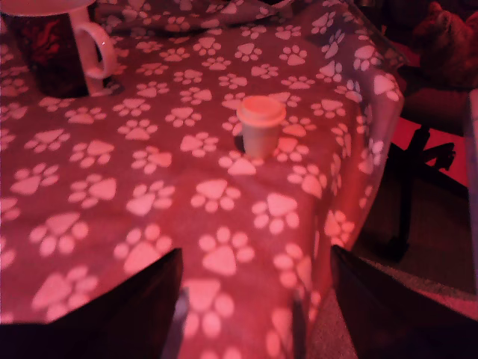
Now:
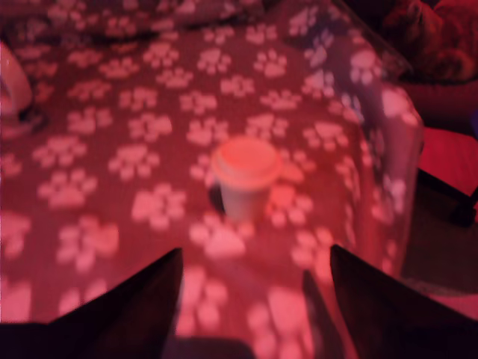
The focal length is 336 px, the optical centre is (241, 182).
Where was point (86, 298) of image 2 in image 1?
[150, 189]
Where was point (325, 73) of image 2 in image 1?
[335, 64]
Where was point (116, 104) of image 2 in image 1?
[171, 79]
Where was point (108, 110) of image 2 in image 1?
[166, 83]
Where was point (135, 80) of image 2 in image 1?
[186, 63]
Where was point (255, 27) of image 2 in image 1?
[284, 27]
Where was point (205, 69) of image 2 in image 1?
[241, 57]
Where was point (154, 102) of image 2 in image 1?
[199, 79]
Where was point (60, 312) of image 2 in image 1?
[134, 195]
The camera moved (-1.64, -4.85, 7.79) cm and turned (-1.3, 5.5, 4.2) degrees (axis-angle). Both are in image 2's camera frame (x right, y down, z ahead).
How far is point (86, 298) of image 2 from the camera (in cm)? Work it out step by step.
In image 1: (150, 189)
Lens distortion: small
Without the rotation = (150, 189) rotated by (1.3, -5.5, -4.2) degrees = (115, 190)
Disparity in y = 190 − 298 = -108 px
Pixels from centre = 190 − 182 = 8 px
Depth = (focal length × move down − pixels from centre × move ahead) ÷ disparity = (336 × (-4.85) − 8 × 7.79) ÷ (-108) = (-1629.6 − 62.32) ÷ (-108) = -1691.92 ÷ (-108) = 15.7 cm
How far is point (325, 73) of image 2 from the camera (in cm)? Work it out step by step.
In image 1: (335, 64)
Lens distortion: small
Without the rotation = (335, 64) rotated by (1.3, -5.5, -4.2) degrees = (293, 53)
Disparity in x = 293 − 325 = -32 px
Pixels from centre = 293 − 241 = 52 px
Depth = (focal length × move right − pixels from centre × move ahead) ÷ disparity = (336 × (-1.64) − 52 × 7.79) ÷ (-32) = (-551.04 − 405.08) ÷ (-32) = -956.12 ÷ (-32) = 29.9 cm
